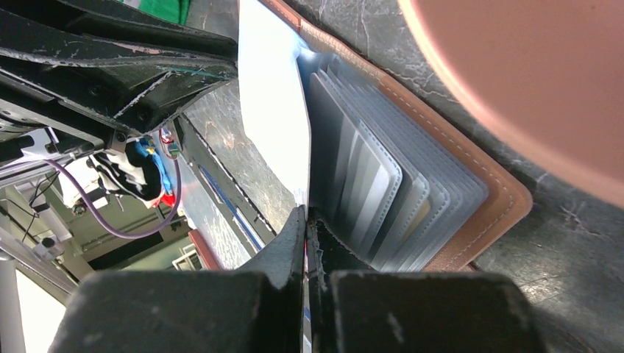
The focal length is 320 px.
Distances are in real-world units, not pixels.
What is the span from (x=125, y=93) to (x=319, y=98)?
0.13 meters

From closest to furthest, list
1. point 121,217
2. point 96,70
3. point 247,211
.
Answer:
point 96,70, point 247,211, point 121,217

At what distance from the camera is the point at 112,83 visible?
179 millimetres

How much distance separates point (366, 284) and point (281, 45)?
0.12m

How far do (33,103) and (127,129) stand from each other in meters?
0.04

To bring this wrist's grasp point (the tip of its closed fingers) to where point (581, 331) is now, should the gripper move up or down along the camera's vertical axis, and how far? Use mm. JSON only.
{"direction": "down", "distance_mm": 26}

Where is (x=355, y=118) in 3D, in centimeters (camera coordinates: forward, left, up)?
(10.1, -1.4, 1.9)

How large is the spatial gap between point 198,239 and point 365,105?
78.3cm

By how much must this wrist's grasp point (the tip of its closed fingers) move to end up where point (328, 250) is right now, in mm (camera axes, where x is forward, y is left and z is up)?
(-57, -7, -4)

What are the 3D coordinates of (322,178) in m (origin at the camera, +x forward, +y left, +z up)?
(0.130, -0.005, 0.000)

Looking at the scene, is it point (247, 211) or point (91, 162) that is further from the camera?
point (91, 162)

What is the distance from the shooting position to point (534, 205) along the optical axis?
0.275ft

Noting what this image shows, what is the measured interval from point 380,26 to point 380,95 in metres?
0.02

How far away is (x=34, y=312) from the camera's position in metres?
3.55

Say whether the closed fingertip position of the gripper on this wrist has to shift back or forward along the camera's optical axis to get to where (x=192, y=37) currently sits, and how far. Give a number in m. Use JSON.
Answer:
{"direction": "forward", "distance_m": 0.025}

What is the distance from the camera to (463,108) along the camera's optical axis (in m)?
0.09

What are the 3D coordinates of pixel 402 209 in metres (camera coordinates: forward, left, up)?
(0.095, -0.028, -0.009)

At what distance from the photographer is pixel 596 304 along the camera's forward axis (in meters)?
0.08

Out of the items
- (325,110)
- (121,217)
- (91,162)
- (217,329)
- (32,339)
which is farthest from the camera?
(121,217)

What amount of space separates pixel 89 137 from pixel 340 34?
164mm

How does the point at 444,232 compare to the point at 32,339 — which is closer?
the point at 444,232

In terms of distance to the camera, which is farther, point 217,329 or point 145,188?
point 145,188

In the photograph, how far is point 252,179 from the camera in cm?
27.7

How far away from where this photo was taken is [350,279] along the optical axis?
33 millimetres

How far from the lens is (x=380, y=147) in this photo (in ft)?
0.31

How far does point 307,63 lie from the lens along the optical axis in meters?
0.12

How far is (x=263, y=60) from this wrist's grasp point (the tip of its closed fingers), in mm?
76
